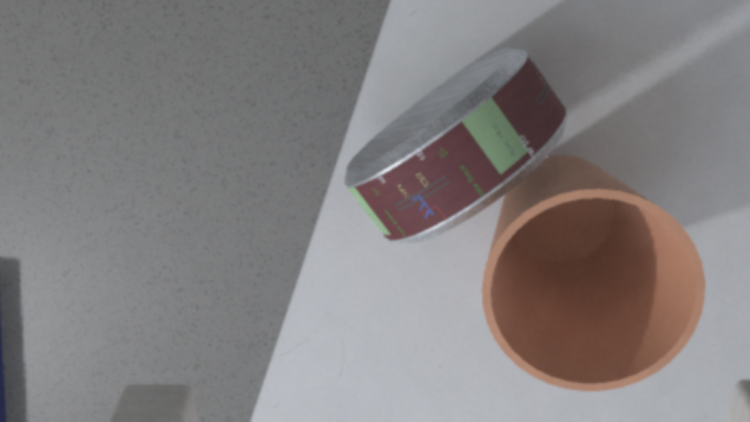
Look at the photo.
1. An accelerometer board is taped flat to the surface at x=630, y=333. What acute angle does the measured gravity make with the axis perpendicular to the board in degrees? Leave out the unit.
83
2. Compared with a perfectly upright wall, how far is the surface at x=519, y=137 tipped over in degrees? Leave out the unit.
55
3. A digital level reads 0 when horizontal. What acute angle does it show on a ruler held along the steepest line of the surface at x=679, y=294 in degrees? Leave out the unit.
83
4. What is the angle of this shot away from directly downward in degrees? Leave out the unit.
19
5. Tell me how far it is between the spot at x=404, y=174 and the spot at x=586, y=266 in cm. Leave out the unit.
11.8
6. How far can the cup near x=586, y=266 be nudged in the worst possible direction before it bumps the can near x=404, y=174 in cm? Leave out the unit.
0.7
